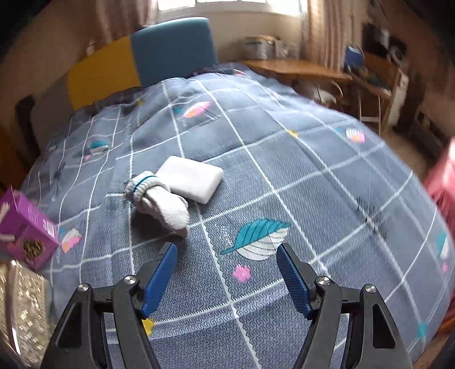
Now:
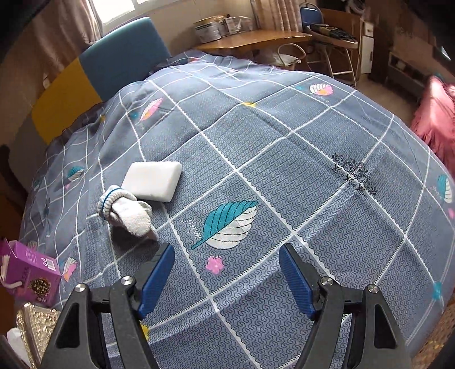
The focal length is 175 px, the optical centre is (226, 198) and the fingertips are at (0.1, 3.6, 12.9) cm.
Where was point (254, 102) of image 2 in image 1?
[296, 132]
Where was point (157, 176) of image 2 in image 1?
[197, 176]
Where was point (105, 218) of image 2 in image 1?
[132, 201]
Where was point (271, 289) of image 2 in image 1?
[290, 303]
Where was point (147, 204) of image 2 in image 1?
[184, 200]
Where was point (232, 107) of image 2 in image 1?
[276, 131]
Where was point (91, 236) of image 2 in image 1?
[107, 214]
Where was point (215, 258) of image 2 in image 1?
[243, 267]
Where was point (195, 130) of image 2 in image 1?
[239, 142]
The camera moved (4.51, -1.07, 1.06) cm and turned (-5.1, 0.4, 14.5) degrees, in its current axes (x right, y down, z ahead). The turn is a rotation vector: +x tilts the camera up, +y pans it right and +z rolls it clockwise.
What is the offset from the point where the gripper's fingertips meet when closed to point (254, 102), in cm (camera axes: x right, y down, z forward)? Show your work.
Match in image 1: (296, 132)
Lens distortion: too large to triangulate
Estimated depth ≈ 28.2 cm
Right of the camera ≈ 5.1 cm
Down from the camera ≈ -17.4 cm
From the fingertips = (right, down, depth) - fingertips = (5.1, -17.4, 28.2) - (0.1, 3.6, 12.9) = (5.0, -21.0, 15.3) cm
Between the fingers? no
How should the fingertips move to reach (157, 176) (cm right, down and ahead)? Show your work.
Match in image 1: (197, 176)
Lens distortion: too large to triangulate
Estimated depth ≈ 22.6 cm
Right of the camera ≈ -9.5 cm
Down from the camera ≈ -3.0 cm
From the fingertips = (right, down, depth) - fingertips = (-9.5, -3.0, 22.6) - (0.1, 3.6, 12.9) = (-9.6, -6.6, 9.7) cm
Between the fingers? no
